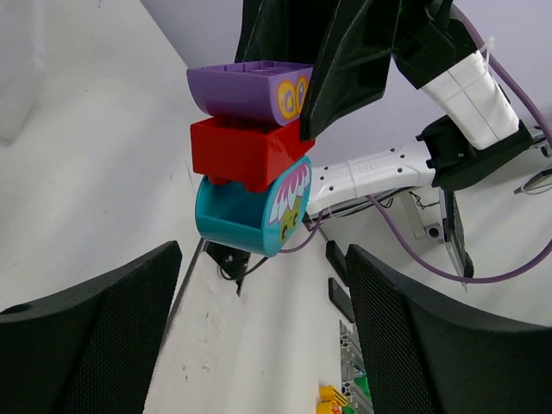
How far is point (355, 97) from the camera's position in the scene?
0.594ft

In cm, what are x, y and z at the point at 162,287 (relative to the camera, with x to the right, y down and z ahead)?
(-4.3, 3.0, 12.9)

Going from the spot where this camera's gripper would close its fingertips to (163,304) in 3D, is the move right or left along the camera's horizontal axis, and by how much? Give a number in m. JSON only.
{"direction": "left", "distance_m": 0.037}

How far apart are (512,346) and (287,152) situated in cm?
10.0

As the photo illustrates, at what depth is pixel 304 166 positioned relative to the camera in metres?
0.16

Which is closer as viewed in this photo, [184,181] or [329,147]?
[184,181]

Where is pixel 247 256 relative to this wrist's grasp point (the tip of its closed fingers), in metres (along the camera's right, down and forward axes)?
(-0.042, 0.064, 0.437)

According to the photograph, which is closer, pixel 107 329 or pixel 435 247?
pixel 107 329

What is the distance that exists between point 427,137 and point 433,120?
11.92 inches

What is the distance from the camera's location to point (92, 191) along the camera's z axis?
38.1 centimetres

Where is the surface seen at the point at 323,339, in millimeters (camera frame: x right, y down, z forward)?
(112, 304, 784)

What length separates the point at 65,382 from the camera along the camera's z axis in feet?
0.23

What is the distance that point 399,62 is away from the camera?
282 millimetres

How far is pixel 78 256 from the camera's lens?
1.116ft

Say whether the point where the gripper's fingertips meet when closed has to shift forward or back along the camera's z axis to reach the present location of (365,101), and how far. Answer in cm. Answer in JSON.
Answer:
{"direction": "forward", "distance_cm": 3.2}

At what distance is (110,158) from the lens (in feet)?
1.39

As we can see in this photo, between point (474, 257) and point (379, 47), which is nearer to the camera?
point (379, 47)

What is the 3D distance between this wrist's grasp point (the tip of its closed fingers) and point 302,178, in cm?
3.9

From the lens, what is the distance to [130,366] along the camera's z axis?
0.10 metres

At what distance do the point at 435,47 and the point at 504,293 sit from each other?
4.008 feet

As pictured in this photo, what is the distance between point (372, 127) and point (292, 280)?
0.39 meters

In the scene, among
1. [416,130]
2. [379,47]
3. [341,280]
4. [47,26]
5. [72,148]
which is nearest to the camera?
[379,47]

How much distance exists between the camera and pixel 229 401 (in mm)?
459

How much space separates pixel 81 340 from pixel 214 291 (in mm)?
431

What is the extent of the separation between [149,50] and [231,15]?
0.562 feet

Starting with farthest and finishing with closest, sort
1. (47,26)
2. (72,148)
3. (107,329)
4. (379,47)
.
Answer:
(47,26) > (72,148) > (379,47) > (107,329)

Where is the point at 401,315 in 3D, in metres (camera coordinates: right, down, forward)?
(0.032, 0.027, 0.084)
